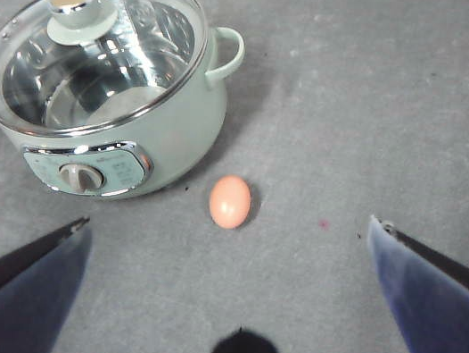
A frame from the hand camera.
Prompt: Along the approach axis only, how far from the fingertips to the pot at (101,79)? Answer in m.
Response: Around 0.402 metres to go.

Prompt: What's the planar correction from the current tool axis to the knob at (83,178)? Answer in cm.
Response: Move the gripper 14.7 centimetres left and 8.9 centimetres down.

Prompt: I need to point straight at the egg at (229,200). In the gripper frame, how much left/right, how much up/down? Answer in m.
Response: To line the gripper up with the egg at (229,200) in its own frame, it should move 0.010 metres left and 0.123 metres down.

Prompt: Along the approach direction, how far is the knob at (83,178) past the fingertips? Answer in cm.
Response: It's 23.0 centimetres.

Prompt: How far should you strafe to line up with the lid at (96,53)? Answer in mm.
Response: For the lid at (96,53): 175 millimetres left.

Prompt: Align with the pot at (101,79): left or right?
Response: Looks like left.

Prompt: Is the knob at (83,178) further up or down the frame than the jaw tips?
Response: The knob at (83,178) is further up in the frame.

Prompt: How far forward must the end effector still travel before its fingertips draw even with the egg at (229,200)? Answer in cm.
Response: 24.7 centimetres.

